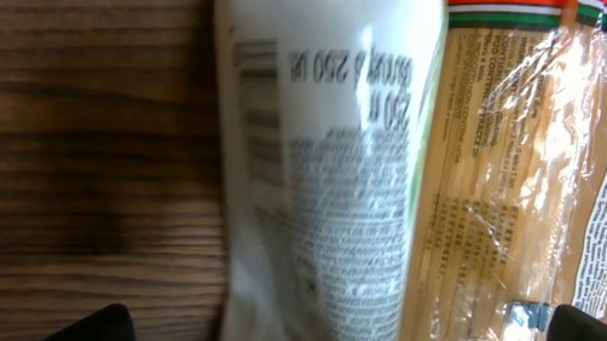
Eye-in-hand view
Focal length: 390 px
Estimate depth: the spot at pixel (180,277).
=> It's roughly 12.3 cm from the lens.
What is the depth value of the spot at pixel (108,308)?
=> 9.1 cm or so.
Depth-wise, the spot at pixel (396,269) or the spot at pixel (10,263): which comes first?
=> The spot at pixel (396,269), I think.
Give me the depth of the spot at pixel (460,201).
=> About 10.0 cm from the camera.
